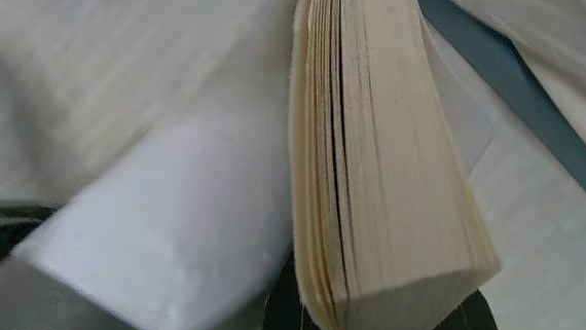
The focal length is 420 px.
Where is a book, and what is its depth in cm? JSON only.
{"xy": [394, 249], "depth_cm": 6.0}
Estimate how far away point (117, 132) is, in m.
0.622
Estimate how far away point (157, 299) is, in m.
0.075
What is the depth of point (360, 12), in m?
0.078
